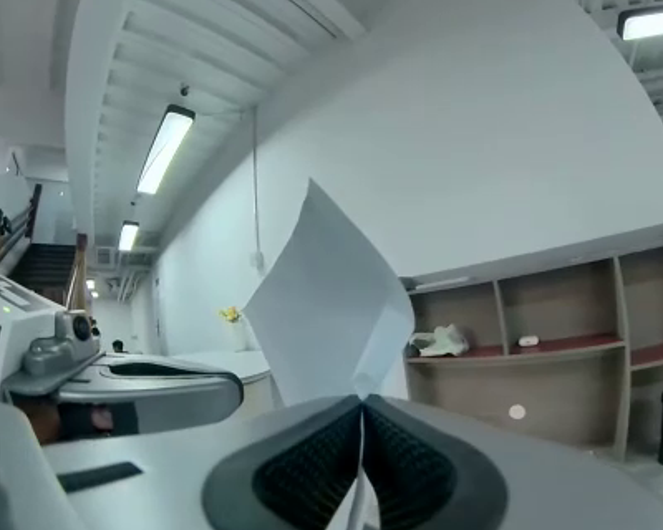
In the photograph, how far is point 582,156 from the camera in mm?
490

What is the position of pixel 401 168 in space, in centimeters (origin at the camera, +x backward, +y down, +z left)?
(-93.1, -38.7, -27.0)

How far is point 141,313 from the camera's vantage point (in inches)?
211.96

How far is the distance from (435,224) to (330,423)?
2.811 ft

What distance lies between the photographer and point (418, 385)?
2.463 feet

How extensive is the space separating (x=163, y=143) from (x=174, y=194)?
165.9 cm

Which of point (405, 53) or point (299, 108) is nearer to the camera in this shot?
point (405, 53)

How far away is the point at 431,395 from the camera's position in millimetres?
784

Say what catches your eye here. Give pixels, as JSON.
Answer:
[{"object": "paper", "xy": [330, 305]}]

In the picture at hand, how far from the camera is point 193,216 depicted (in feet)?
8.95

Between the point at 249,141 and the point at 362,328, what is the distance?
211.2cm

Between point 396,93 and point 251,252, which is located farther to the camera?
point 251,252

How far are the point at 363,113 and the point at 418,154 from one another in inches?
15.74

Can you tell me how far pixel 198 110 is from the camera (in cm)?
179.2

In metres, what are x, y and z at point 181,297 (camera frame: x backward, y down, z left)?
(-2.955, 0.385, 1.881)

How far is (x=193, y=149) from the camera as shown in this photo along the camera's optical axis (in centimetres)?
226.8

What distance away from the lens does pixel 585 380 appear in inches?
17.65
